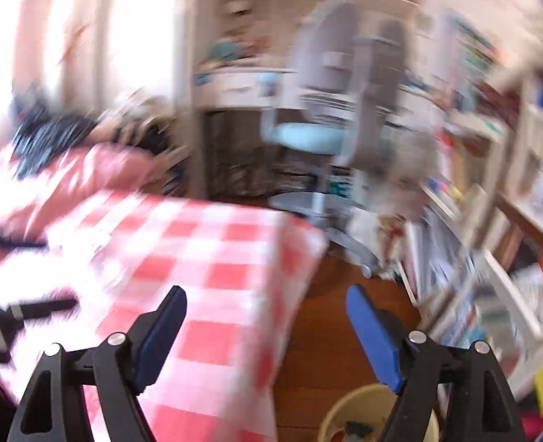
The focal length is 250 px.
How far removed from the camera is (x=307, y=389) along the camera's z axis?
1.751 feet

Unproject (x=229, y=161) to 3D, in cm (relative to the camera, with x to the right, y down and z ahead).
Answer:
(-26.8, -38.2, 153.4)

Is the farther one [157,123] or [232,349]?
[157,123]

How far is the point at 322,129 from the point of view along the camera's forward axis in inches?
26.50

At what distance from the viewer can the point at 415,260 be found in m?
0.708

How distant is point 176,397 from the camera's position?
0.166m

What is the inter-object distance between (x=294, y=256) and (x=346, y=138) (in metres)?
0.395

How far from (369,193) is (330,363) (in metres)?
0.692

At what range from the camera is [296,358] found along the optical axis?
62.0 centimetres

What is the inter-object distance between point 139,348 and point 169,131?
1186 millimetres

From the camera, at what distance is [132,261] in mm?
332

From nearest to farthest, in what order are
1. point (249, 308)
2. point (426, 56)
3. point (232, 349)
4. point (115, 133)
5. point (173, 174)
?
point (232, 349)
point (249, 308)
point (426, 56)
point (115, 133)
point (173, 174)

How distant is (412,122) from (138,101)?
1.316 metres

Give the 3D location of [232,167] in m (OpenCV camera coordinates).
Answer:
(-0.240, -0.328, 1.480)

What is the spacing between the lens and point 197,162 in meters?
1.304

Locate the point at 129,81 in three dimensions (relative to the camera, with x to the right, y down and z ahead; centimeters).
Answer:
(-78.3, -77.9, 104.3)

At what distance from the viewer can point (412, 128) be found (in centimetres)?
104.6

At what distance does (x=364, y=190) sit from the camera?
1.083m

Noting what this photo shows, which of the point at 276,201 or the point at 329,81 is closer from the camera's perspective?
the point at 329,81

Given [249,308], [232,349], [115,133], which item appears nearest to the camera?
[232,349]

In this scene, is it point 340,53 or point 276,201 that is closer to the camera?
point 340,53

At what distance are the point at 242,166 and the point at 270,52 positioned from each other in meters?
0.818

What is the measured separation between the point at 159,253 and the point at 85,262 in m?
0.136
